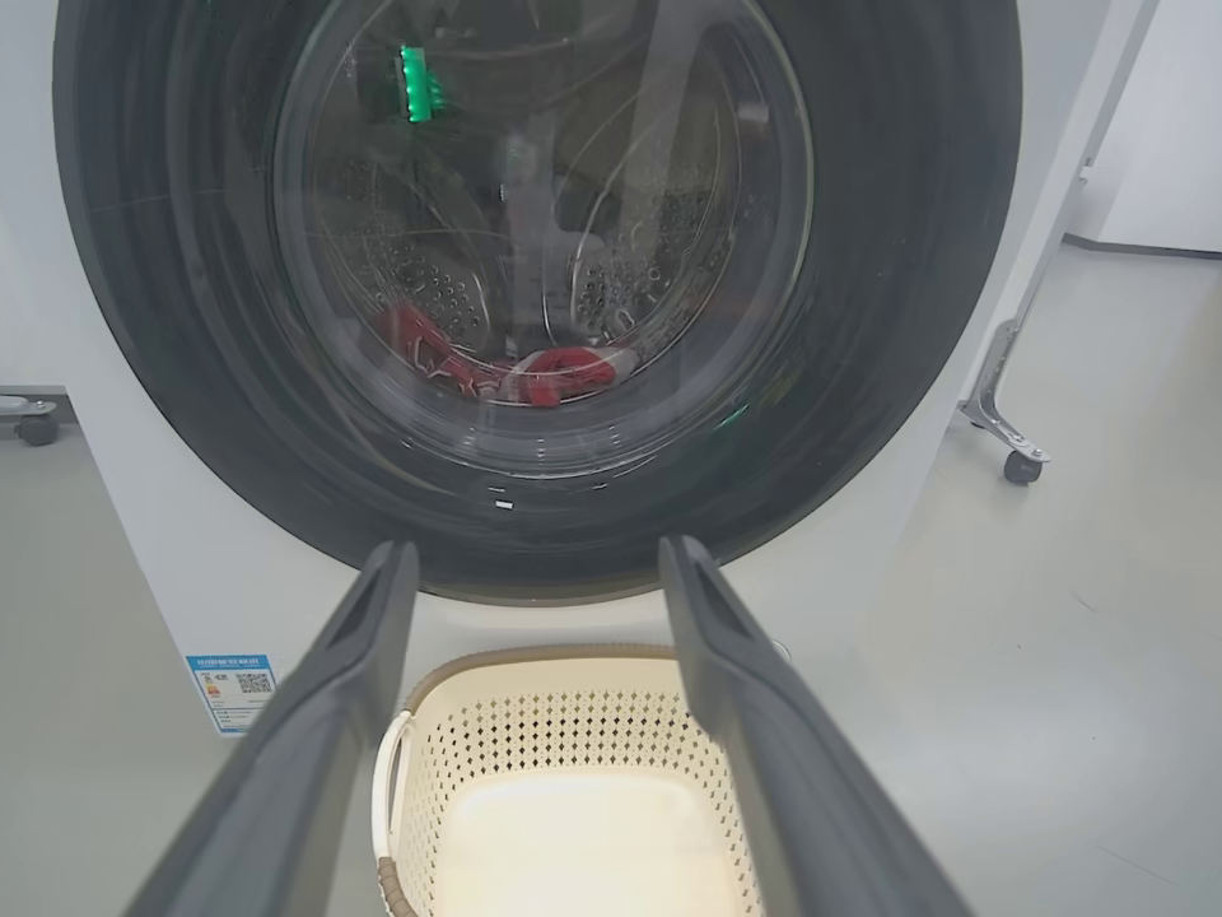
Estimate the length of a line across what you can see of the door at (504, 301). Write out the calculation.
True span ≈ 45.5 cm
Endpoints: (97, 301), (975, 301)
Span in pixels = 975 − 97 = 878 px
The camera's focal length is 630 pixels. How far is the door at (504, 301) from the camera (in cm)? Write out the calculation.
Distance = focal length × true span ÷ span in pixels = 630 × 45.5 ÷ 878 = 32.6 cm
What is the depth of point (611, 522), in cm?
40.2
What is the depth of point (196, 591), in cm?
45.3
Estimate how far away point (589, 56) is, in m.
0.331
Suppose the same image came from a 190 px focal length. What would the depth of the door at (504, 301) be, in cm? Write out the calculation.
Distance = focal length × true span ÷ span in pixels = 190 × 45.5 ÷ 878 = 9.8 cm
